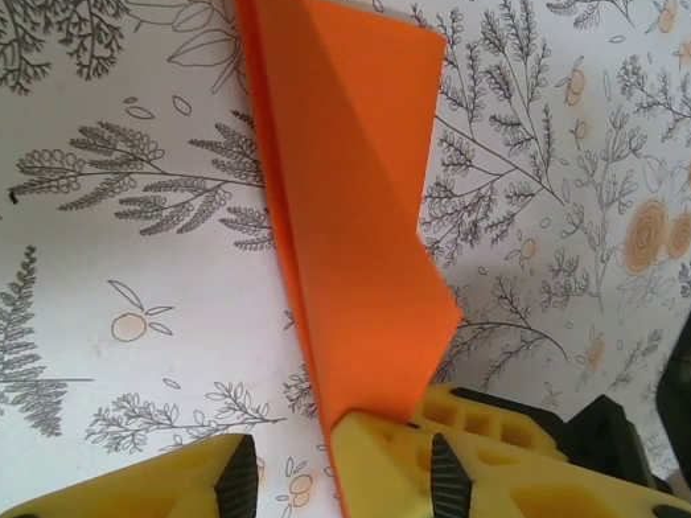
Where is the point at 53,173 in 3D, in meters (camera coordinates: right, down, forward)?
(-0.066, -0.019, 0.115)

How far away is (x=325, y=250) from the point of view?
0.436 feet

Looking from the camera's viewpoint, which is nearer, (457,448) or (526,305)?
(457,448)

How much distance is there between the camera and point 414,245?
12.9cm

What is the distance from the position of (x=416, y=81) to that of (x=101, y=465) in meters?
0.14

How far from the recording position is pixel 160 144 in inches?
4.96

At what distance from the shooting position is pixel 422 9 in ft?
0.52

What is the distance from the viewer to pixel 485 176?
0.634 ft

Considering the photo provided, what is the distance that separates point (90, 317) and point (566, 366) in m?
0.22

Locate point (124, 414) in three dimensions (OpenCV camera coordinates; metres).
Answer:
(-0.060, 0.042, 0.138)

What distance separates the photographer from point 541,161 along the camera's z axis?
0.21 meters

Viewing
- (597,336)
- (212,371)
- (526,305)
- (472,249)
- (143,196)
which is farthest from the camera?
(597,336)

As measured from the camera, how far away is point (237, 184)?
0.14 metres

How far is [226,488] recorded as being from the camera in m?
0.07

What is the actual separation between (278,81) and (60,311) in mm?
76

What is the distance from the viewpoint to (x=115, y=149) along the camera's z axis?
4.75 inches

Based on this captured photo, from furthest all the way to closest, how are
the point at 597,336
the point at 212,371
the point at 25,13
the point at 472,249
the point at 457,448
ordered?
the point at 597,336
the point at 472,249
the point at 212,371
the point at 25,13
the point at 457,448

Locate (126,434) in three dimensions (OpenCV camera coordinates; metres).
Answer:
(-0.060, 0.048, 0.139)

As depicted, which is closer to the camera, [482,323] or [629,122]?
[482,323]

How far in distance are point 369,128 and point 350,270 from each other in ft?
0.15

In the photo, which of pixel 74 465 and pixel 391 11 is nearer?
pixel 74 465

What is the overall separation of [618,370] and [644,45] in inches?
6.79

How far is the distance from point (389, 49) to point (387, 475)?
0.12m
